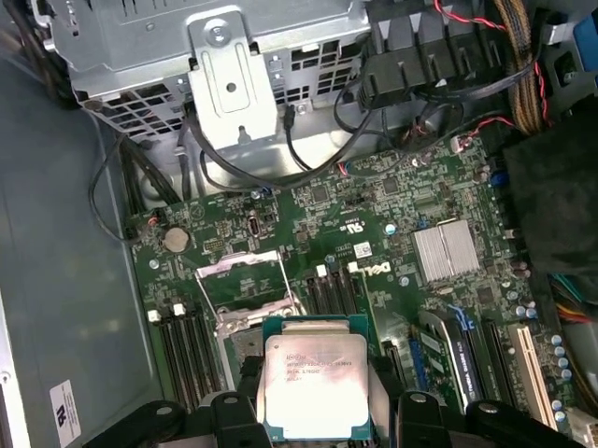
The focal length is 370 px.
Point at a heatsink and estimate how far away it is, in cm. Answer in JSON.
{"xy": [445, 247], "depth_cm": 29.5}
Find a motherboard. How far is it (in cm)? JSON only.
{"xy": [405, 246], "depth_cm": 30.3}
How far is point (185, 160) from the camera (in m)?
0.323
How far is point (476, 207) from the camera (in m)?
0.304
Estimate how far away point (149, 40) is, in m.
0.231
